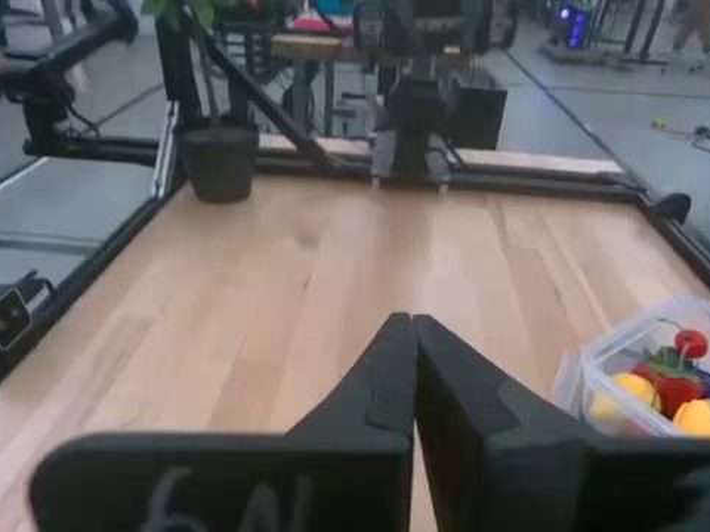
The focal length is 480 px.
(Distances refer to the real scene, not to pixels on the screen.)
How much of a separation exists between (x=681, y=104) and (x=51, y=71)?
489.8 centimetres

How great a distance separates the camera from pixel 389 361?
0.078m

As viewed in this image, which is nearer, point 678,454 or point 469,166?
point 678,454

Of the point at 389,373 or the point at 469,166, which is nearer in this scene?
the point at 389,373

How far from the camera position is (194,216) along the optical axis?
682 mm

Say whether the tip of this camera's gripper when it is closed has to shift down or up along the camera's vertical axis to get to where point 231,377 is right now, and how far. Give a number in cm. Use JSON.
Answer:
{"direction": "down", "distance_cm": 8.2}

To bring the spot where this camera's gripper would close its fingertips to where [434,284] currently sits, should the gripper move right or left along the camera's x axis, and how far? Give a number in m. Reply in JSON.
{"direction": "right", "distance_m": 0.081}

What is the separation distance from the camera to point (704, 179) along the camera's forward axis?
10.062 ft

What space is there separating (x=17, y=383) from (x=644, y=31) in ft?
17.981

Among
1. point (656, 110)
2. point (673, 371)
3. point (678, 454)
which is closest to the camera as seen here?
point (678, 454)

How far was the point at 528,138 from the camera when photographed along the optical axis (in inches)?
125.15

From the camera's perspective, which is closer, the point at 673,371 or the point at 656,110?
the point at 673,371

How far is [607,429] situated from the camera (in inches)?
13.85

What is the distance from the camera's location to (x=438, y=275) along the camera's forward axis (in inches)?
22.86

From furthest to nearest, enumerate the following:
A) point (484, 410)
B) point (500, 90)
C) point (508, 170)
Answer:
point (500, 90), point (508, 170), point (484, 410)

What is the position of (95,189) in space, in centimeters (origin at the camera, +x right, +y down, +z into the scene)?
(-143.1, -42.0, 266.2)

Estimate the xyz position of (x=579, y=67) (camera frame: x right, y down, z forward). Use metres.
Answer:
(2.243, -1.988, 4.712)

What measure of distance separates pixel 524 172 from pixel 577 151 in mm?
2546

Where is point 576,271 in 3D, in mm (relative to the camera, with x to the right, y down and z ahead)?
(282, 7, 602)

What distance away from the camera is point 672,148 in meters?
3.534

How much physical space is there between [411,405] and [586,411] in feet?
1.190

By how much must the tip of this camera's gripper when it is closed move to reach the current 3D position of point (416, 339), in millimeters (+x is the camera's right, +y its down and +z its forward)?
(-2, -5, -22)

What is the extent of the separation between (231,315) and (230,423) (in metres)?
0.139

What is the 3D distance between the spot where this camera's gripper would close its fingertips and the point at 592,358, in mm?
307

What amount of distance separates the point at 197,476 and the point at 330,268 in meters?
0.550

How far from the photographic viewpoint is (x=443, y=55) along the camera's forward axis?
0.571 m

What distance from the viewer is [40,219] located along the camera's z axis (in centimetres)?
235.8
